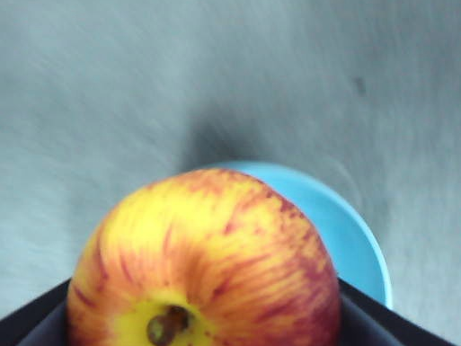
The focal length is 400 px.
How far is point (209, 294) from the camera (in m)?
0.08
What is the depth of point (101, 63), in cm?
22.5
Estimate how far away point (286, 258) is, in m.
0.08
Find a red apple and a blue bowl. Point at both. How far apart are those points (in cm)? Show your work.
Red apple: pixel (205, 299), depth ≈ 8.3 cm
Blue bowl: pixel (344, 226), depth ≈ 18.0 cm
Offset in the image plane ≈ 6.2 cm
Depth offset = 18.0 − 8.3 = 9.7 cm
Straight-line distance = √(offset in the image plane² + depth offset²) = √(6.2² + 9.7²) = 11.5 cm
